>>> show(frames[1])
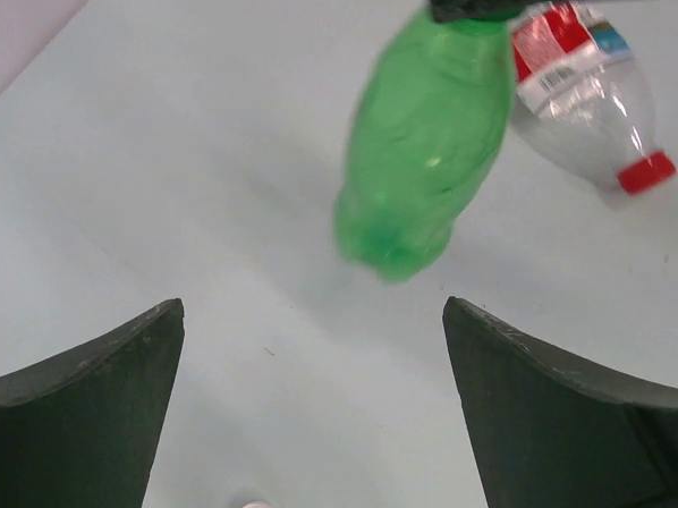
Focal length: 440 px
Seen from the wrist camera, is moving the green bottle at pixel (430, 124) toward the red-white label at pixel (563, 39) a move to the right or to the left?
right
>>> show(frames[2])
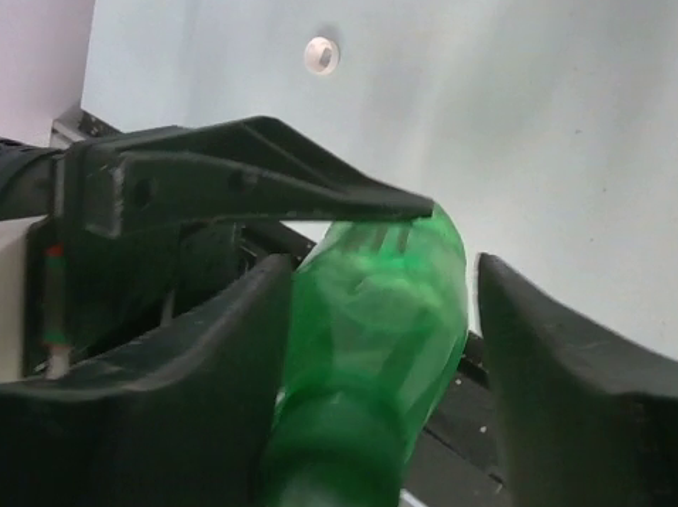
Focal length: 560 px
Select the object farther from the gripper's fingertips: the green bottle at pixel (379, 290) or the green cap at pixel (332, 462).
the green cap
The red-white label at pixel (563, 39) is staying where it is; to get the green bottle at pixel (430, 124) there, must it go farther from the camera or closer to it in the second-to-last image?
farther
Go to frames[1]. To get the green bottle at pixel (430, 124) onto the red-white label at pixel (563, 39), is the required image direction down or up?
up
